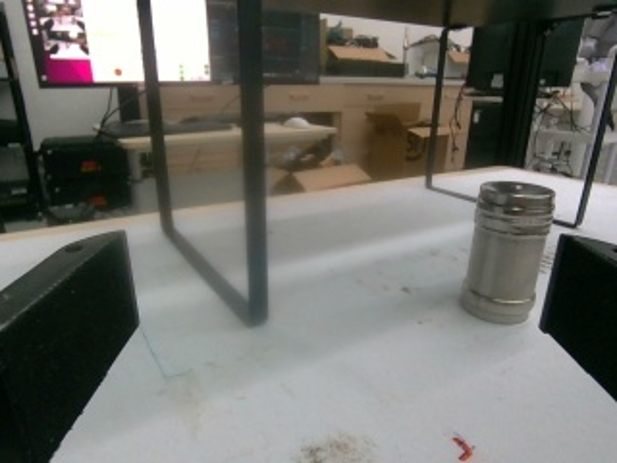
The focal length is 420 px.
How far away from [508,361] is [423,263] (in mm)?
125

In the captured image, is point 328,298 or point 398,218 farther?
point 398,218

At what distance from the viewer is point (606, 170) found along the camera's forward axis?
2.76 meters

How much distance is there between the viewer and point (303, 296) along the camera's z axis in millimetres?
281

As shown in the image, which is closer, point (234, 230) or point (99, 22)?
point (234, 230)

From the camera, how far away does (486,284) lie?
0.832ft

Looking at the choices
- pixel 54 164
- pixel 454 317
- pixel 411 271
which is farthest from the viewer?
pixel 54 164

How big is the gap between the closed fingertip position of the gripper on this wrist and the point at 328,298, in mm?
171

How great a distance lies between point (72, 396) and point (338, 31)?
2.84m

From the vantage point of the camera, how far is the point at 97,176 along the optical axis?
2259 mm

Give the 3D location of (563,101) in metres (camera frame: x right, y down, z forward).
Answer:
(1.751, -0.895, 2.911)

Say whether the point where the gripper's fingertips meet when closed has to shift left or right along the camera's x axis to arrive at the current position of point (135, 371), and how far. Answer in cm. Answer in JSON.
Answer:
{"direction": "left", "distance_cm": 9.1}

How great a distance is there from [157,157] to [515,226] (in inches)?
11.65

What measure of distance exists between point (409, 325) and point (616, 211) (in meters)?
0.39

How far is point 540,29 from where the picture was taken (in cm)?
142.3

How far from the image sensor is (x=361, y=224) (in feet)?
1.41

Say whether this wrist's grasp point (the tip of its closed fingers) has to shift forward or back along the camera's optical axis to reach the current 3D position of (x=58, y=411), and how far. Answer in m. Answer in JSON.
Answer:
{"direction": "back", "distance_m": 0.049}

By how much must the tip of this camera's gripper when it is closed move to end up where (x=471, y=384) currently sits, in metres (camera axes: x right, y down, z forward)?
(0.072, 0.066, 0.090)

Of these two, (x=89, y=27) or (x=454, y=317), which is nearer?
(x=454, y=317)

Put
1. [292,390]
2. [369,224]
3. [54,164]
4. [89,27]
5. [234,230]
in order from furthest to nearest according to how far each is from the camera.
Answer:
1. [54,164]
2. [89,27]
3. [369,224]
4. [234,230]
5. [292,390]

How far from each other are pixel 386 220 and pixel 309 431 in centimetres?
29.4

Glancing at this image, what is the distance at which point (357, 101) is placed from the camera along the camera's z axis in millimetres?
2903

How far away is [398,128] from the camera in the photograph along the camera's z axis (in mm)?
2795

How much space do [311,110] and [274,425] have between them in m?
2.73

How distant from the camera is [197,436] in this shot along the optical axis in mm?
168

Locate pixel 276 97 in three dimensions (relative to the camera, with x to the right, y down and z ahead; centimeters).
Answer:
(-20.1, -83.7, 261.1)

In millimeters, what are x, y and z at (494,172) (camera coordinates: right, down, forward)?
(306, -97, 699)
